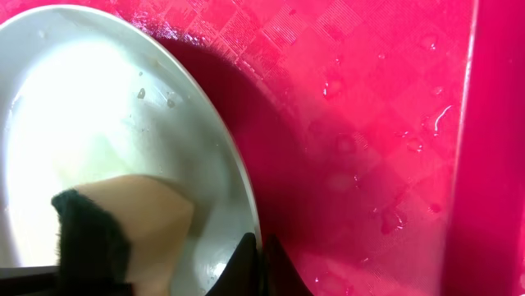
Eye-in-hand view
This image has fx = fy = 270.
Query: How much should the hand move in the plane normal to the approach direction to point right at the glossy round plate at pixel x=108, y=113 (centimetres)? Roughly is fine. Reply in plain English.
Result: 7 centimetres to the left and 3 centimetres up to line up with the glossy round plate.
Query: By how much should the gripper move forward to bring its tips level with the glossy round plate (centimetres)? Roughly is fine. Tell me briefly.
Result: 5 centimetres in the pointing direction.
